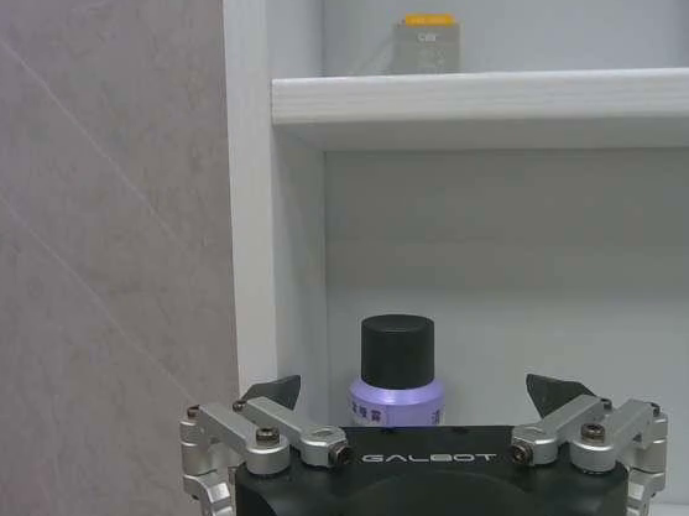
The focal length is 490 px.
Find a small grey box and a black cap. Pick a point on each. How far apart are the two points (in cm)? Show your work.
Small grey box: pixel (426, 50), depth ≈ 23.0 cm
Black cap: pixel (398, 343), depth ≈ 21.5 cm
Gap in the image plane ≈ 13.8 cm
Depth gap = 23.0 − 21.5 = 1.5 cm
Straight-line distance = √(gap in the image plane² + depth gap²) = √(13.8² + 1.5²) = 13.9 cm
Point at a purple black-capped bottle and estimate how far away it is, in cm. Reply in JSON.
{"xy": [398, 392], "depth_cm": 21.5}
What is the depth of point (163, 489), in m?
0.328
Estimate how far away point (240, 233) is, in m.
0.190
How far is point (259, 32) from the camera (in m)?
0.180
